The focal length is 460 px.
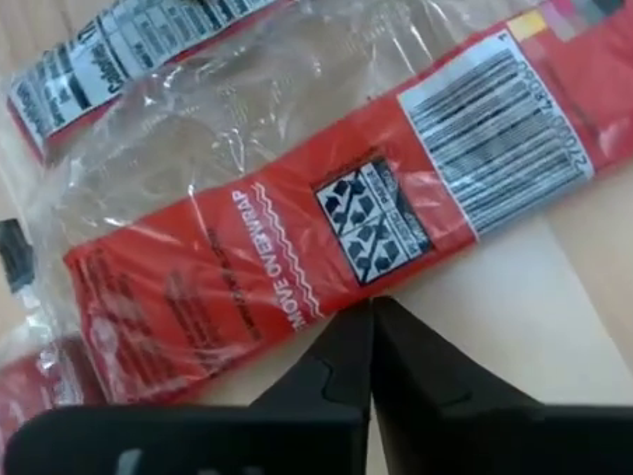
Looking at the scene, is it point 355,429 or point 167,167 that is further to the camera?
point 167,167

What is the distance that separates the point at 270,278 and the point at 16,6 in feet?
0.449

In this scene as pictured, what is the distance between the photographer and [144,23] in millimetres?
120

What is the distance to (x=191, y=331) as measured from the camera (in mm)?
107

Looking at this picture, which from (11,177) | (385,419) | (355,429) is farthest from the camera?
(11,177)

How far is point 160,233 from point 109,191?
0.021m

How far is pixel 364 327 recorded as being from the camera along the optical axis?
0.086 metres

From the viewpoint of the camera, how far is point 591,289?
103mm

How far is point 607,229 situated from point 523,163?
0.027 metres

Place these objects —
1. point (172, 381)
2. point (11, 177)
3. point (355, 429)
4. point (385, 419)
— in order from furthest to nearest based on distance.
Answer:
point (11, 177) > point (172, 381) > point (385, 419) > point (355, 429)

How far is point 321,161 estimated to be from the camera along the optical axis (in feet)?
0.351

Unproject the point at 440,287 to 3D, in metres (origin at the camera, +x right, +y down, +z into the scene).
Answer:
(0.030, 0.012, 0.110)

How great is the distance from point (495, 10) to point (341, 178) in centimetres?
6.1

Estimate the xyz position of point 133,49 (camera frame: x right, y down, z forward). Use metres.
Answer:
(-0.048, -0.049, 0.120)

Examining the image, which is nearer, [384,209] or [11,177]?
[384,209]

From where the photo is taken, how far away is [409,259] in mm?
101

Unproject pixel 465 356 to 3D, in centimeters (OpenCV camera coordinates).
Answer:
(2.4, 1.9, 7.2)

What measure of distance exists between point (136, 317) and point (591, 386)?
0.106 meters

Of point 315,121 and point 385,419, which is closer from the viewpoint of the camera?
point 385,419

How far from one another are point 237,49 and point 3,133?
0.085m

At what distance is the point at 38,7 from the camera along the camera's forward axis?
153 millimetres

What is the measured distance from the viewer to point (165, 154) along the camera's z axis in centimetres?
11.6

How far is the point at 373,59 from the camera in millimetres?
113
